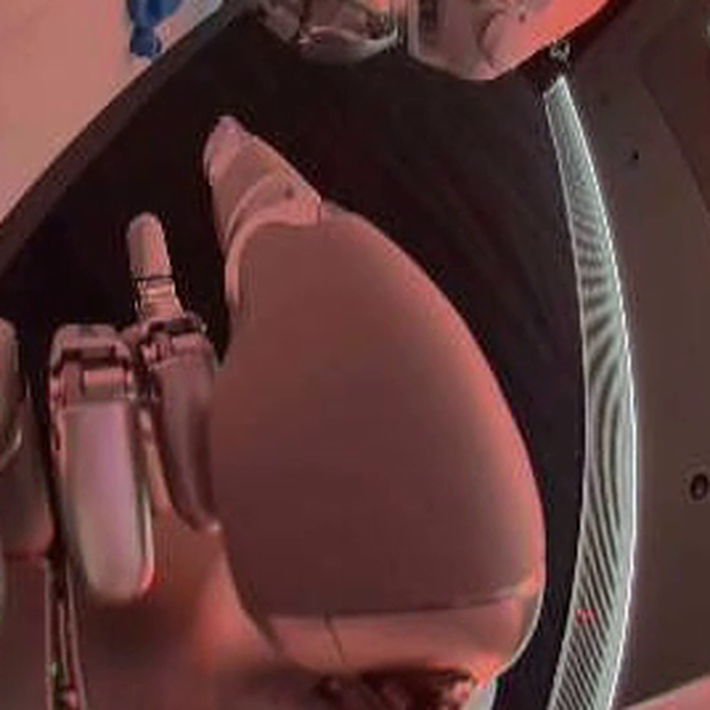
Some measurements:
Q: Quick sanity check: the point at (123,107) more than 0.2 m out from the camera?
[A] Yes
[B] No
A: A
